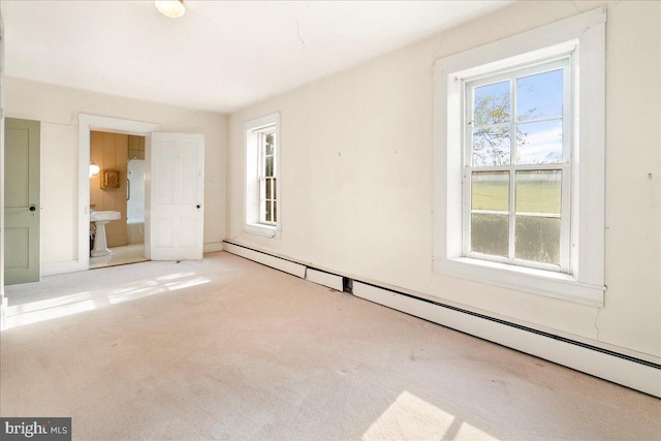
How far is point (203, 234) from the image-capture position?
6047 millimetres

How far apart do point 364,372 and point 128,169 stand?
699 centimetres

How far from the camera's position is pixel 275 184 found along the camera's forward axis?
17.5 ft

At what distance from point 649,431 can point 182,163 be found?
6.00 m

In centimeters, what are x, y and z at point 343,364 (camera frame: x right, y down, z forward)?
(9, 98, 216)

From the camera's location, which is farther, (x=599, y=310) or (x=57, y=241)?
(x=57, y=241)

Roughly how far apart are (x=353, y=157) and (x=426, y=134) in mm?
944

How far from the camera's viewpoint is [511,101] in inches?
102

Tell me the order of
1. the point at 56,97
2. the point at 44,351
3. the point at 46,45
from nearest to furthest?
the point at 44,351 → the point at 46,45 → the point at 56,97

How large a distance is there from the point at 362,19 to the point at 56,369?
343cm

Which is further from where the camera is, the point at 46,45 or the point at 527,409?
the point at 46,45

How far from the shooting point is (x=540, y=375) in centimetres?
205

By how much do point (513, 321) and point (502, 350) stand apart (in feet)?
0.79

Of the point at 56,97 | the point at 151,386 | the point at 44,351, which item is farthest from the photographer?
the point at 56,97

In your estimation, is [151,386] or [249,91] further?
[249,91]

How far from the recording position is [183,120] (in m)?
5.69

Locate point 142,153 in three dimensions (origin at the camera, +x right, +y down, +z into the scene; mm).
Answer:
(-4154, -1480, 6977)

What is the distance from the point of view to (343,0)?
2.45 meters

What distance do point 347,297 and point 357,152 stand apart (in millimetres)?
1650

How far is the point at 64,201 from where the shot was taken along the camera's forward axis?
4566 millimetres

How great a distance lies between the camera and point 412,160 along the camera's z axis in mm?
3068

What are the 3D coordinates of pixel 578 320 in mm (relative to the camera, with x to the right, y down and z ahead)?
(1692, 682, 2156)

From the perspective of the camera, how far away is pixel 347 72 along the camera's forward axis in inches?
146
